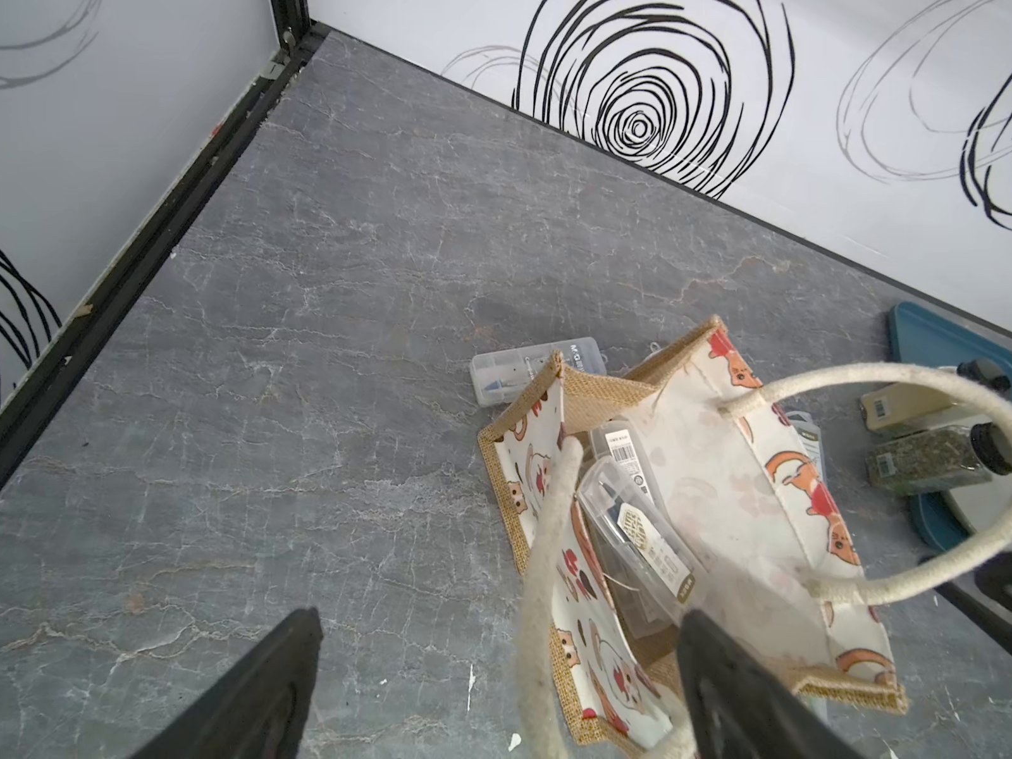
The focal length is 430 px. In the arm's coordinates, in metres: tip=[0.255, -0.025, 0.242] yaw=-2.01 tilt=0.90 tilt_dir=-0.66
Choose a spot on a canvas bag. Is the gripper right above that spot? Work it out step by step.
Canvas bag: pixel (753, 512)
Spot straight below the gripper: (413, 592)
Offset right in the picture ≈ 0.214 m
Offset up in the picture ≈ 0.044 m
Picture right, in the arm's axes = (cos(yaw), sin(yaw)) = (cos(-2.01), sin(-2.01)) = (-0.425, -0.905)
Picture up, in the arm's axes = (-sin(yaw), cos(yaw)) = (0.905, -0.425)
Move = offset right * picture right + offset up * picture up = 0.214 * (-0.425, -0.905) + 0.044 * (0.905, -0.425) = (-0.051, -0.212) m
New position = tip + move = (0.255, -0.025) + (-0.051, -0.212) = (0.204, -0.237) m
Distance to move = sqrt((-0.051)^2 + (-0.212)^2) = 0.218 m
Lined up (within 0.02 m)? 0.218 >= 0.02, so no
